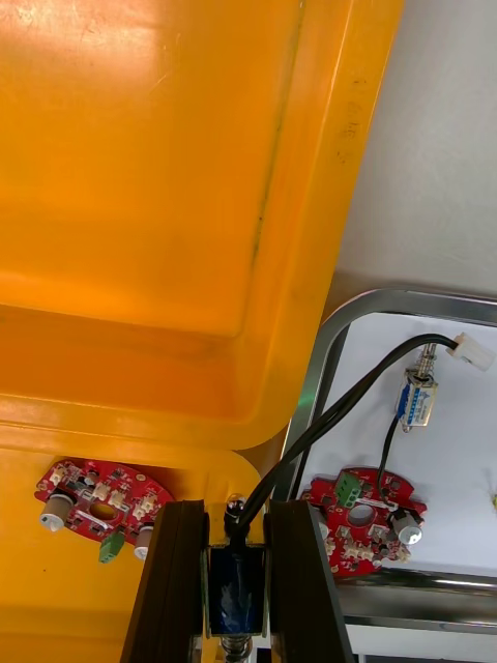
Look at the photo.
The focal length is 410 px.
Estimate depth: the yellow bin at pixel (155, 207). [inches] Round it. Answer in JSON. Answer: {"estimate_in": 8}
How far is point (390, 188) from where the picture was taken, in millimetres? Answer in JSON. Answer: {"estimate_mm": 194}
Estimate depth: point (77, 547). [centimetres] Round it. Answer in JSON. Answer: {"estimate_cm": 29}
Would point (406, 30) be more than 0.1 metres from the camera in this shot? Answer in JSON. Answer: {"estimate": true}
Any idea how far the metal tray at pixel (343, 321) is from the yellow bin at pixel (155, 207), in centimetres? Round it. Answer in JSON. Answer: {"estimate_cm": 10}
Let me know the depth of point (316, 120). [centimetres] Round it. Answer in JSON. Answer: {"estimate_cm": 12}
